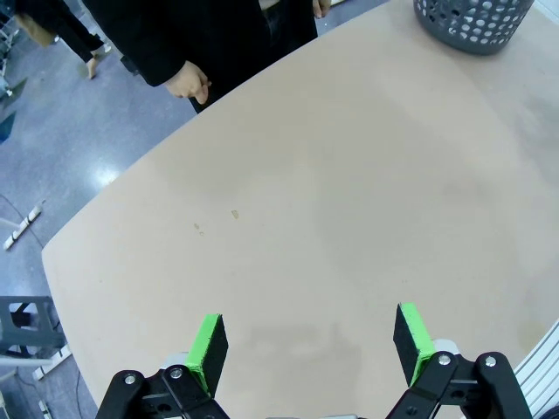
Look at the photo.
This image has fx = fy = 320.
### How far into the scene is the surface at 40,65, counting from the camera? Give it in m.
2.219m

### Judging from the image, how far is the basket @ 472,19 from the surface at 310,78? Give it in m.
0.277m

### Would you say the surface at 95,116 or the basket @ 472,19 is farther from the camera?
the surface at 95,116

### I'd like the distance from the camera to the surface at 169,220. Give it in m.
0.444m

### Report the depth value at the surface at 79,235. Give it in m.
0.474m

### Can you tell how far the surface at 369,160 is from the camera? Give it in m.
0.408m

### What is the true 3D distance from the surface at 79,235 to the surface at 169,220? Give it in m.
0.189m

